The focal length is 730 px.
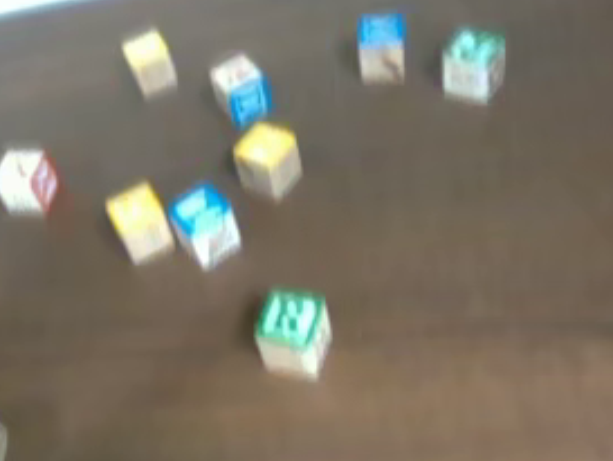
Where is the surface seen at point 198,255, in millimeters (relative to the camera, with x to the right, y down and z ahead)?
(-67, 15, 441)

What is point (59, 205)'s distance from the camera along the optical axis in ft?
1.639

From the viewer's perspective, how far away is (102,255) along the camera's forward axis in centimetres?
46.5

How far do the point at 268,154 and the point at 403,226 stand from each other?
0.093 m

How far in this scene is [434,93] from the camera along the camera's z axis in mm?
519

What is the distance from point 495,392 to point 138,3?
469 millimetres

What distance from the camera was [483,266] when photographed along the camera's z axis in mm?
423

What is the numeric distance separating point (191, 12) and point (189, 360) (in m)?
0.345

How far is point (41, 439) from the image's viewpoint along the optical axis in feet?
1.268

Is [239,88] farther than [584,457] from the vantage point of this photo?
Yes

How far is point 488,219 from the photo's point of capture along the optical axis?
0.444 metres

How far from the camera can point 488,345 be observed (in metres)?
0.392

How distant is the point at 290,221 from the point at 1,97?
300 mm

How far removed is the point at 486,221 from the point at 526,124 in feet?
0.278

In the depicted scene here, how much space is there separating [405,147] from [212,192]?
0.134 meters

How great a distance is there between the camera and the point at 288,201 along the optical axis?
474mm

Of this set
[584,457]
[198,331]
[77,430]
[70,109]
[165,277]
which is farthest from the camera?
[70,109]

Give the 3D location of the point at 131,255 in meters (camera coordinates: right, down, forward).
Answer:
(-0.112, 0.016, 0.454)

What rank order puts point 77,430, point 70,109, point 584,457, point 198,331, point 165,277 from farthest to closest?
1. point 70,109
2. point 165,277
3. point 198,331
4. point 77,430
5. point 584,457

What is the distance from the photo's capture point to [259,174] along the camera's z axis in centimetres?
46.5

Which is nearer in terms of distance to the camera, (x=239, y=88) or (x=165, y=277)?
(x=165, y=277)

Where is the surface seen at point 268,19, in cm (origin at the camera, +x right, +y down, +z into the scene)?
(-3.3, -17.5, 60.6)

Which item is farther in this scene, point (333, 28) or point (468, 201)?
point (333, 28)
